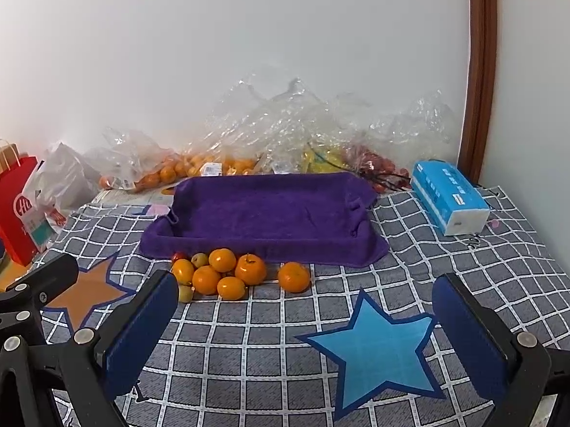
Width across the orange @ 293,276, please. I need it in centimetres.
about 4.2 cm
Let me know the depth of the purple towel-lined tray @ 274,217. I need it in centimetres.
about 52.5 cm
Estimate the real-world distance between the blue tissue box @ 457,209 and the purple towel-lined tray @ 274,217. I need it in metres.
about 0.310 m
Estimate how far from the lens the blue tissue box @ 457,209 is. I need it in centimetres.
about 42.6 cm
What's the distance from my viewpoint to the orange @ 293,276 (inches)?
about 14.7 in
